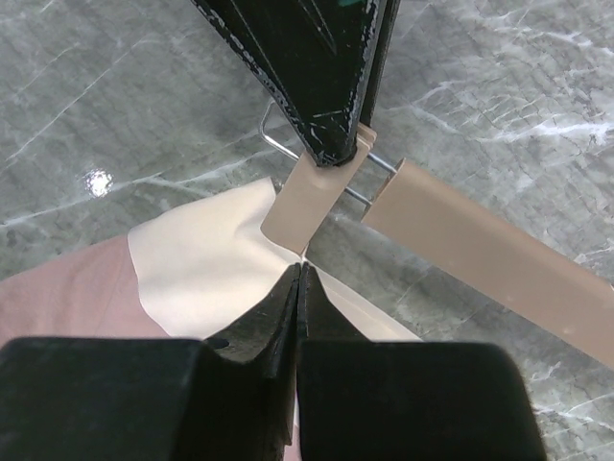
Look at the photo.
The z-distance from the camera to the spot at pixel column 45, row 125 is 19.6 centimetres.
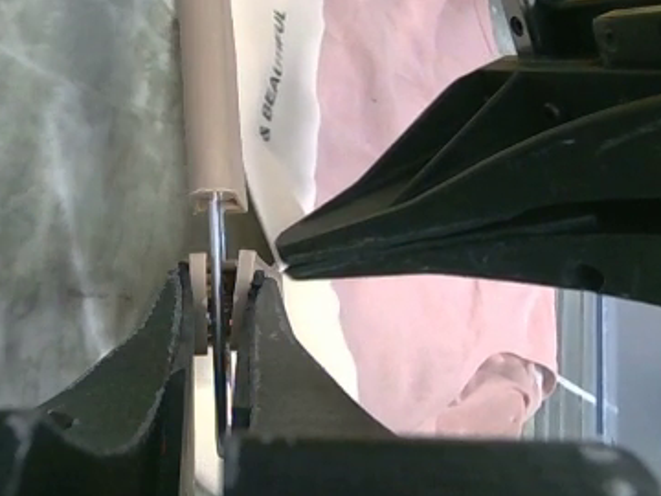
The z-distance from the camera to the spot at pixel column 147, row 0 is 24.3 centimetres.
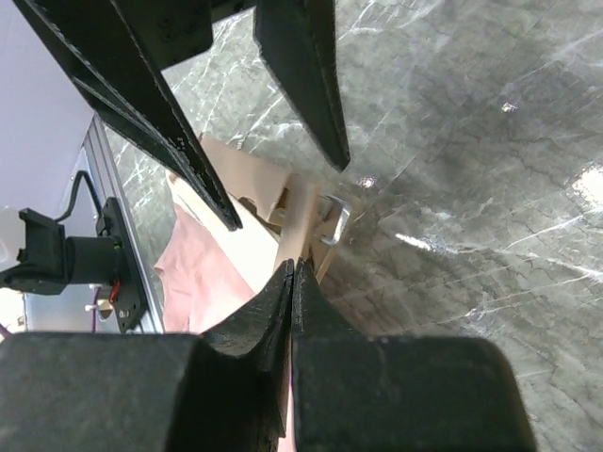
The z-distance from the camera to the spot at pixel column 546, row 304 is 17.6 centimetres.
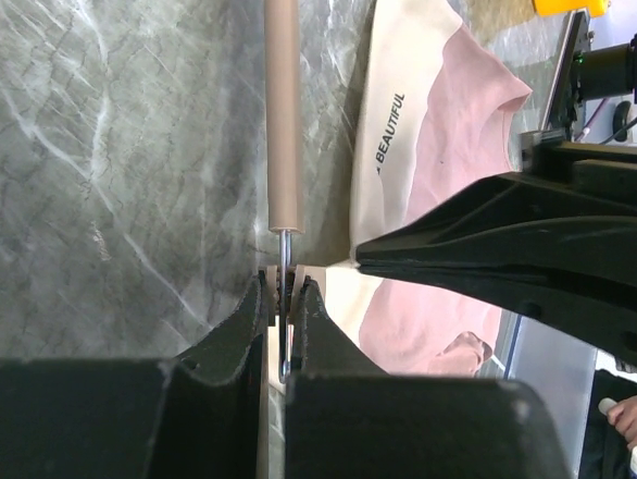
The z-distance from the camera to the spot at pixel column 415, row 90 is 28.5 centimetres.
